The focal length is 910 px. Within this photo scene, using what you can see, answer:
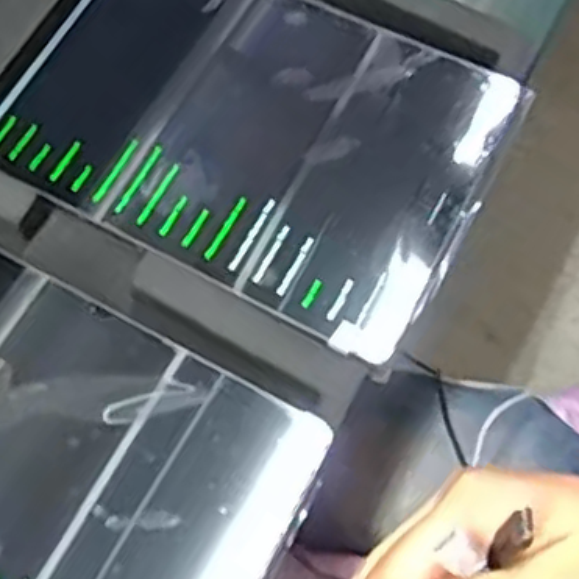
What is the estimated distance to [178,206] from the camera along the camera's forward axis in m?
0.451

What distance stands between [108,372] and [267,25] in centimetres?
20.4

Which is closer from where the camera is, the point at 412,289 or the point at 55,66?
the point at 412,289

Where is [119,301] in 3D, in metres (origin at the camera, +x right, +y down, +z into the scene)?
(-0.082, 0.005, 0.438)

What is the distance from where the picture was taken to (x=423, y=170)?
1.482 feet

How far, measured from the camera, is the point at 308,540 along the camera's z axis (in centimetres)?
62.4

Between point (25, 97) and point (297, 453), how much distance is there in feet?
0.767

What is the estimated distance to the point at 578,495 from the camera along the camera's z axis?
1.002ft

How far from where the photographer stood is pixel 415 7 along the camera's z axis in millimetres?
488

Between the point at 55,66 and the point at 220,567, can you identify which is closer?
the point at 220,567

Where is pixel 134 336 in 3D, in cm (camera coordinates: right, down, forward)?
(-7.2, 2.1, 42.5)

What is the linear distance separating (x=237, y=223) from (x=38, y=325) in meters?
0.107

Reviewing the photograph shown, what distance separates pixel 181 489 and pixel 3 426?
3.38 inches

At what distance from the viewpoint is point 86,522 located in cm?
39.9

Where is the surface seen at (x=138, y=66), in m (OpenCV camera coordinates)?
(-0.082, -0.121, 0.480)

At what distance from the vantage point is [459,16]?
0.485m

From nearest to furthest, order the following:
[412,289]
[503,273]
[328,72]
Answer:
[412,289] → [328,72] → [503,273]

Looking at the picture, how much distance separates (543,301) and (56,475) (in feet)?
3.129

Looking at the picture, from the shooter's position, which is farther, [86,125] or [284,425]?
[86,125]

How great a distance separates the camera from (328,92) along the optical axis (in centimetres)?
46.9

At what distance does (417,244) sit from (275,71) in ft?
0.406

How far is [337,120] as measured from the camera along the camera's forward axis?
18.27 inches

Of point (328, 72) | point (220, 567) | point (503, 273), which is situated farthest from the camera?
point (503, 273)
